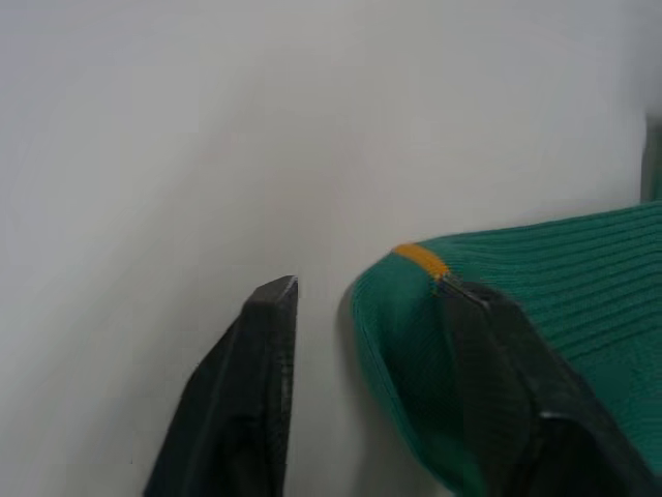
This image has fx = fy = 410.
1. How far does the spot at (418, 238) lie from the point of view of this shot?
13.7 cm
2. the camera and the spot at (271, 337) less than 10 cm apart? Yes or no?
Yes
3. between the spot at (573, 342) and the spot at (213, 397) which is further from camera
The spot at (573, 342)
4. From where this photo was taken, how far away is the spot at (548, 246)?
11.5 cm
5. Report the depth value at the spot at (331, 380).
11.0 cm
